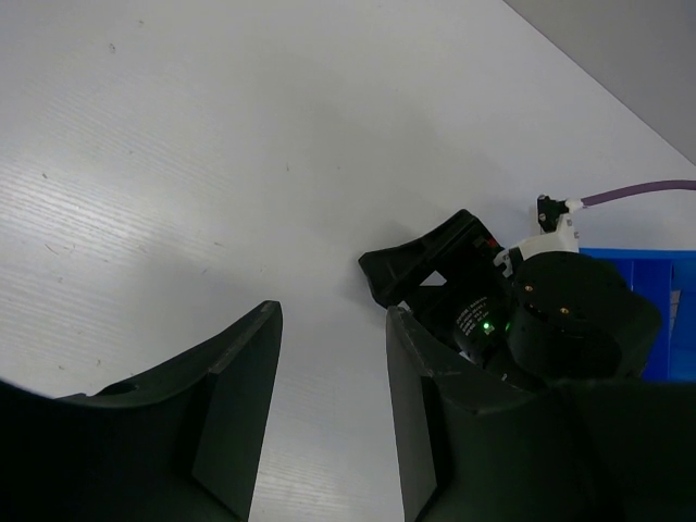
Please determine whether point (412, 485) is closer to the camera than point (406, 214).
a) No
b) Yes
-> b) Yes
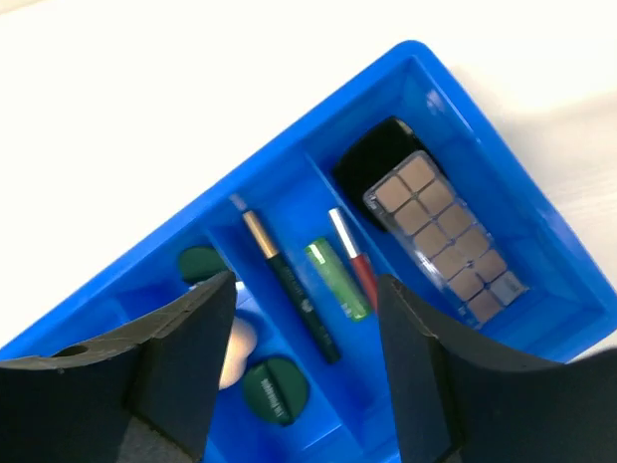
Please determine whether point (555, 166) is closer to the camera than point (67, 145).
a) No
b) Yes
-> b) Yes
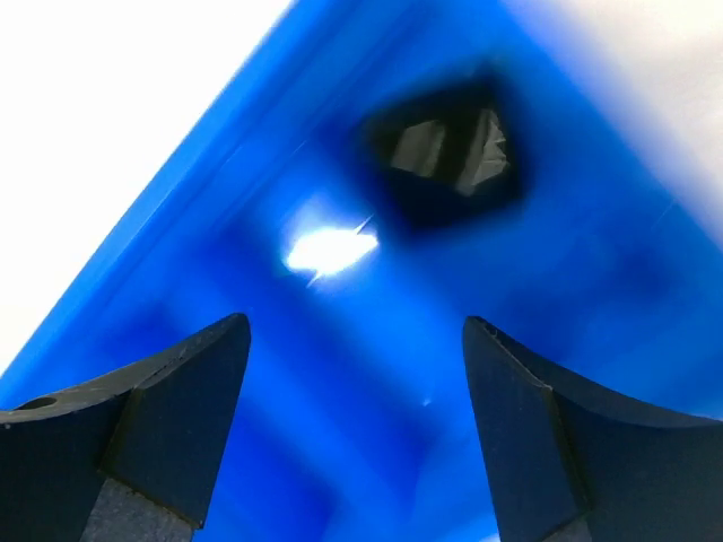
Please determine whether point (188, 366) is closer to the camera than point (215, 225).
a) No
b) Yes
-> b) Yes
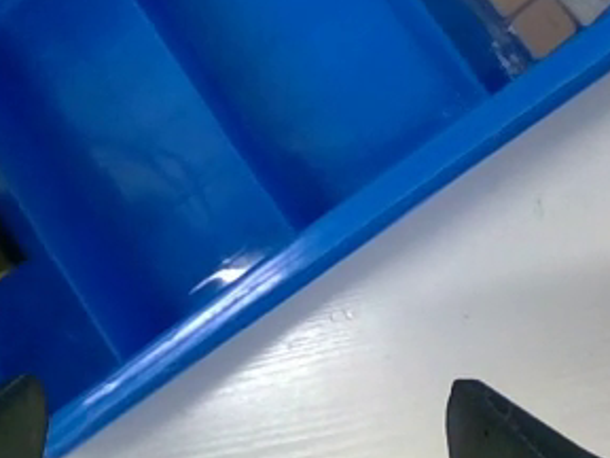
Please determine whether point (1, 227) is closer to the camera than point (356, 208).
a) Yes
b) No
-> b) No
